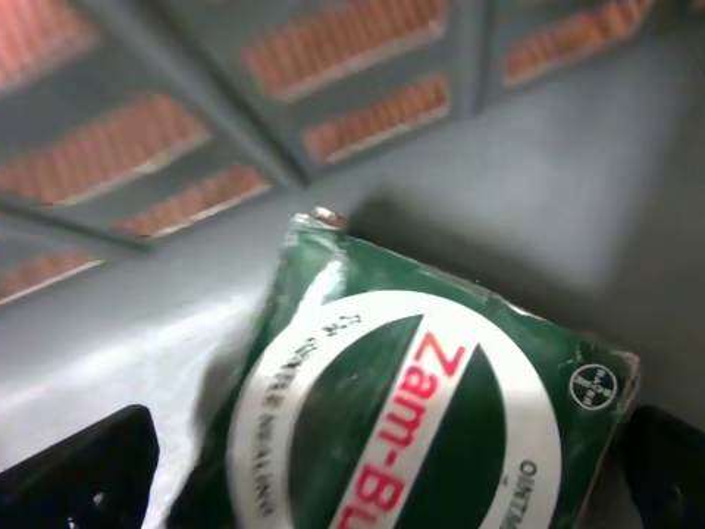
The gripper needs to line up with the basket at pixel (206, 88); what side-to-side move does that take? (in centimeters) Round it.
2 cm left
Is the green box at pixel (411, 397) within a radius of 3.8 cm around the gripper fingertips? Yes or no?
yes
